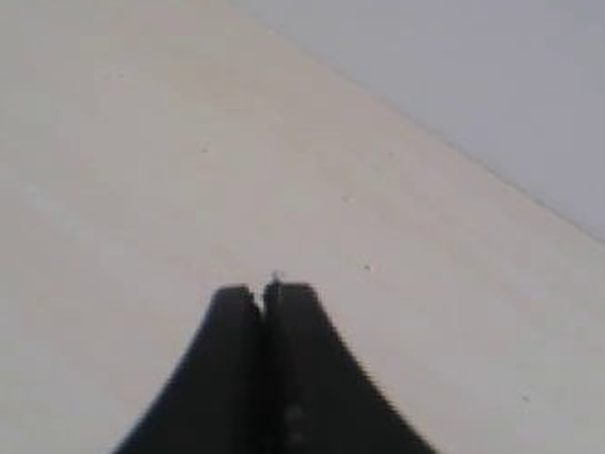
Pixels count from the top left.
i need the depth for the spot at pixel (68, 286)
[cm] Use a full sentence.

The spot at pixel (68, 286) sits 39.3 cm from the camera.

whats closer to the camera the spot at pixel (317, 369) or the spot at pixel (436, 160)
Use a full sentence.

Looking at the spot at pixel (317, 369) and the spot at pixel (436, 160), the camera sits closer to the spot at pixel (317, 369).

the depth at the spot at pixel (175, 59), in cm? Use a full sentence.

In camera coordinates, the spot at pixel (175, 59) has a depth of 56.8 cm.

